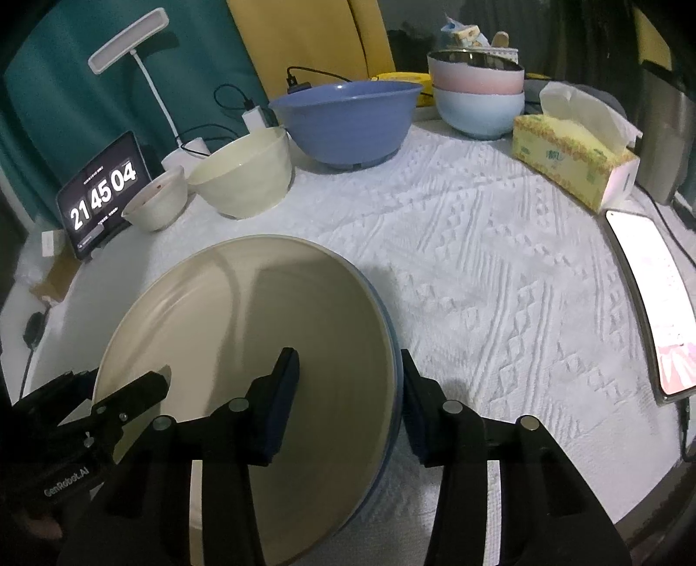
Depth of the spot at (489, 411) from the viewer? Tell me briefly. The camera is 4.0in from the spot at (489, 411).
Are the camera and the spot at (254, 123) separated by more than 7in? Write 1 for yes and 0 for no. 1
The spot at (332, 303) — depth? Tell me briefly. Roughly 5.2in from the viewpoint.
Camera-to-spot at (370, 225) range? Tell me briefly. Its depth is about 8.1in.
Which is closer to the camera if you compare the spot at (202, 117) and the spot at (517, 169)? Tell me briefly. I'd say the spot at (517, 169).
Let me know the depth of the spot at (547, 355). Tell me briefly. Approximately 4.2in.
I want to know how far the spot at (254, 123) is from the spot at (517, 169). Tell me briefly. Roughly 14.1in in a straight line.
